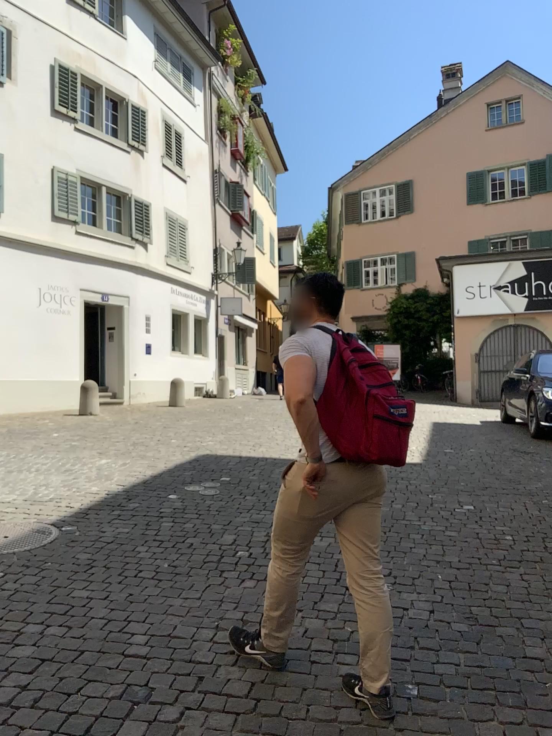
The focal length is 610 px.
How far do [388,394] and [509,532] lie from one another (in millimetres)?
2718

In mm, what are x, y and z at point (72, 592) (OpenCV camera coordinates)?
(-1164, 1284, 3479)

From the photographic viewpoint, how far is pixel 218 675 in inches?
103

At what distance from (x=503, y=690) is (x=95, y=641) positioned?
184cm

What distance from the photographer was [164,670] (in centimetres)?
267

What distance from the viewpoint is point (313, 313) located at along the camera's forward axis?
2.47m

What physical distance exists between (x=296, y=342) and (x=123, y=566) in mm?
2230

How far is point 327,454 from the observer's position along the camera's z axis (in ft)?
7.67

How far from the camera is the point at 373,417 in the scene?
2.29 metres

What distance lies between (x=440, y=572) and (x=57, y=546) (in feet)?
8.34

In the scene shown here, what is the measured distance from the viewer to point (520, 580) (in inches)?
142

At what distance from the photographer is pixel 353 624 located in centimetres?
314

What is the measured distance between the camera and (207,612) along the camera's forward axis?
3.22m

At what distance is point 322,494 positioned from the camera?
94.2 inches

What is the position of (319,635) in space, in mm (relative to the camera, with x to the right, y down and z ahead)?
(204, 1309, 2980)

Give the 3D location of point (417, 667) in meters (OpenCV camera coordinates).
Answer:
(0.61, 1.32, 2.68)
